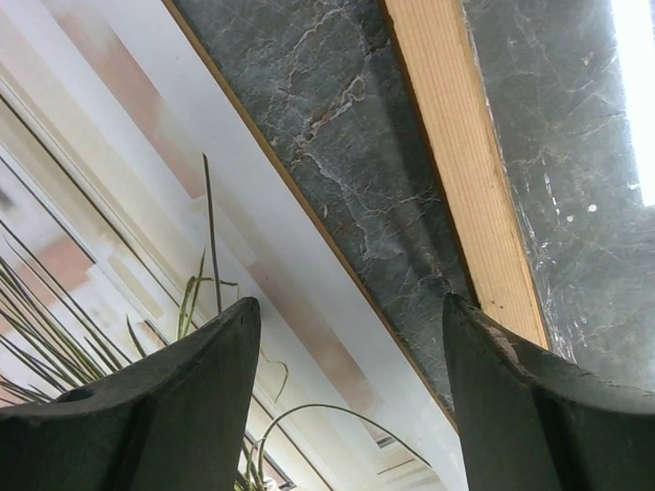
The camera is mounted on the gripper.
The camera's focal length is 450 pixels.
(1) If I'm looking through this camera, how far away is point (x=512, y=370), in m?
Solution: Point (x=512, y=370) appears at a camera distance of 0.08 metres.
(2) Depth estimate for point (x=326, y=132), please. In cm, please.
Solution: Point (x=326, y=132) is at a depth of 14 centimetres.
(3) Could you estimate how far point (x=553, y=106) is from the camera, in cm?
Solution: Relative to the camera, point (x=553, y=106) sits at a depth of 13 centimetres.
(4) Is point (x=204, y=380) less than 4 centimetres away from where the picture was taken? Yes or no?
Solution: No.
